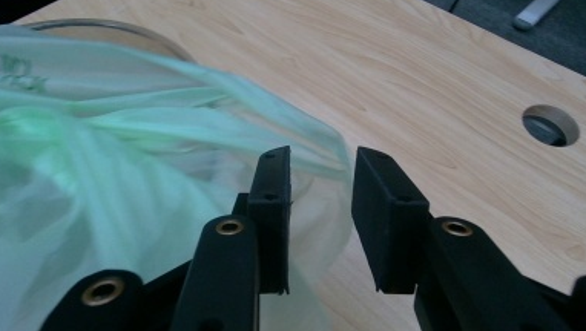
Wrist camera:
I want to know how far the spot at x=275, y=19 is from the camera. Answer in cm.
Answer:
40.3 cm
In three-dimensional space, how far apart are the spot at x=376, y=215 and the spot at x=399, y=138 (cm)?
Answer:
24.5 cm
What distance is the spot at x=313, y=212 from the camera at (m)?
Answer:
0.277 m
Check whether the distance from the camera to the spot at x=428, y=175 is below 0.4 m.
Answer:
Yes
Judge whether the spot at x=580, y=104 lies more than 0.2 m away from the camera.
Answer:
Yes
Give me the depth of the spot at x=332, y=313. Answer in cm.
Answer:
24.1 cm
